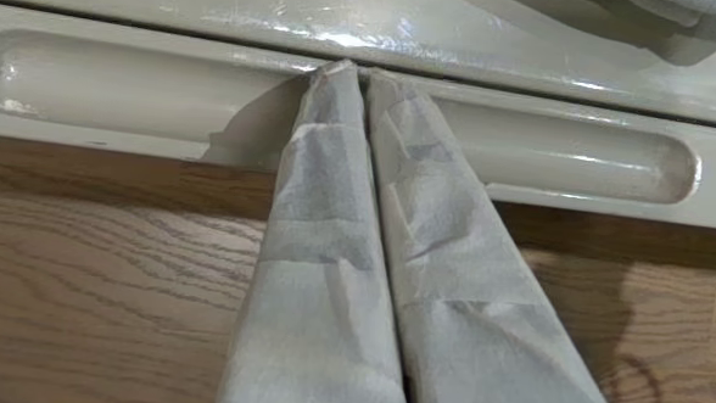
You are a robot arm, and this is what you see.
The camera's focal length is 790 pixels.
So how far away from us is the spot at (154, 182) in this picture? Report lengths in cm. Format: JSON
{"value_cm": 69.0}
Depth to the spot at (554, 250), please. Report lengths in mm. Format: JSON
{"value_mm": 838}
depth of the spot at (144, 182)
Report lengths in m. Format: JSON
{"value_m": 0.688}
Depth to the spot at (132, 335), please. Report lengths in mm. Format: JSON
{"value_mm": 695}
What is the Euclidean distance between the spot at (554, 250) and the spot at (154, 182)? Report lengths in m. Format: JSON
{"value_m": 0.413}
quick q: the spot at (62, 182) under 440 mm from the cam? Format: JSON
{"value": false}
